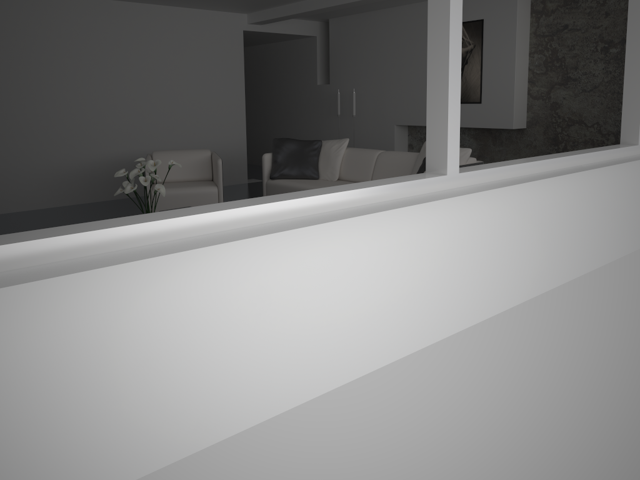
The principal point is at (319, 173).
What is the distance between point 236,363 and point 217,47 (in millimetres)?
6402

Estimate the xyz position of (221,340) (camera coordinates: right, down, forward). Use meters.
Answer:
(-0.36, 0.60, 1.99)

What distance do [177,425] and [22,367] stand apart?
0.58 meters

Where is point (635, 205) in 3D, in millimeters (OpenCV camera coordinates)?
(2500, 248, 4354)

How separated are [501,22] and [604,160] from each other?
3.68 metres

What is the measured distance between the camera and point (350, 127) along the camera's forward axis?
8.53 m

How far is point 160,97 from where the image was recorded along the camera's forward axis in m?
7.34

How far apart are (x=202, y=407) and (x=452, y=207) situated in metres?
1.53

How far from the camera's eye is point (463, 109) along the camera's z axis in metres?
6.93

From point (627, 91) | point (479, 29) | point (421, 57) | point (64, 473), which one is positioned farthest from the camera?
point (421, 57)

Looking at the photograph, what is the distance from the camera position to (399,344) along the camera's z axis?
264 cm

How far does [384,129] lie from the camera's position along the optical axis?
799 cm

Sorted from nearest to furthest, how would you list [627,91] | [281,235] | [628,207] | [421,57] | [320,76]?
[281,235] < [627,91] < [628,207] < [421,57] < [320,76]

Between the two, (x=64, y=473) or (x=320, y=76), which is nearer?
(x=64, y=473)

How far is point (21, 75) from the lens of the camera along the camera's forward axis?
6.27 metres

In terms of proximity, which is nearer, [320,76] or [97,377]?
[97,377]

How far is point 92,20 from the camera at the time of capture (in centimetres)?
670

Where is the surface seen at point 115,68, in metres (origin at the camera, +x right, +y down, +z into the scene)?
(-2.58, -1.33, 6.93)

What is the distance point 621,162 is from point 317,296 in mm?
1952

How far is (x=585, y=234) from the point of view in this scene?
383 centimetres

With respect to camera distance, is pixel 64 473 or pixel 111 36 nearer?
pixel 64 473

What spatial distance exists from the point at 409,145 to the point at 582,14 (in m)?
2.89

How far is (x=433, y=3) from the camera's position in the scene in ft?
7.24
